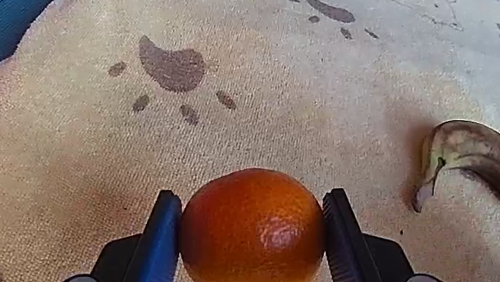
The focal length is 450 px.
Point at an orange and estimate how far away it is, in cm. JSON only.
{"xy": [254, 225], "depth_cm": 9.9}
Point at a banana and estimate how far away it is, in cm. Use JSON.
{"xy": [460, 143], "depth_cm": 25.5}
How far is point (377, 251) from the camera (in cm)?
8.8
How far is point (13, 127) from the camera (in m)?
0.172
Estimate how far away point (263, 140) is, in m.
0.230
